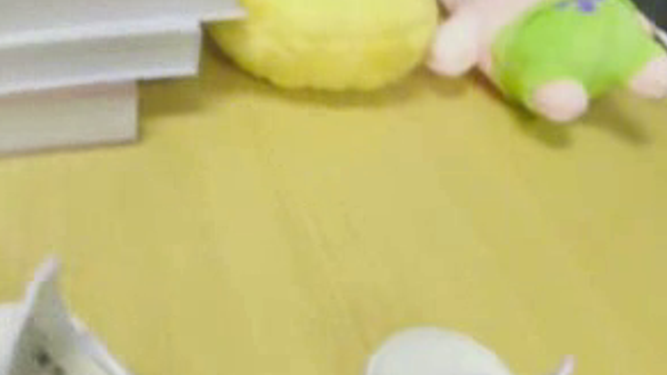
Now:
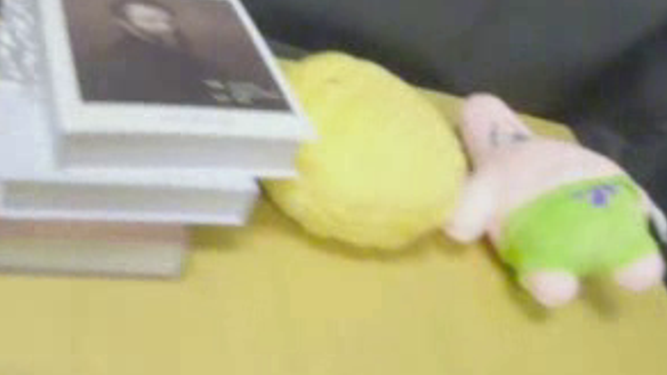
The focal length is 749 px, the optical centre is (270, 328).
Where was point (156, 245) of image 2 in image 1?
[105, 107]
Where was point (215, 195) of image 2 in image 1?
[157, 42]
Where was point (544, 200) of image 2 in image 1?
[527, 15]
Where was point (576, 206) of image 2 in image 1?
[564, 16]
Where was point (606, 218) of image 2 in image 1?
[599, 24]
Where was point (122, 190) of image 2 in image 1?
[54, 51]
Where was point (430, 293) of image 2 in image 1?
[428, 132]
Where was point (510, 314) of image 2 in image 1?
[524, 145]
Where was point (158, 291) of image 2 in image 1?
[119, 156]
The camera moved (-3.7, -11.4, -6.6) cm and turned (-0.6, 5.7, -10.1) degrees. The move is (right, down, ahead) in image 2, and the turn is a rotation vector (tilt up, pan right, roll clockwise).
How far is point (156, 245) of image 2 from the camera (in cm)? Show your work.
Match in image 1: (105, 107)
Lens distortion: too large to triangulate
Depth by eye ≈ 47.1 cm
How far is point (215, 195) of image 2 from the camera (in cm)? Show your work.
Match in image 1: (157, 42)
Lens distortion: too large to triangulate
Depth by eye ≈ 47.7 cm
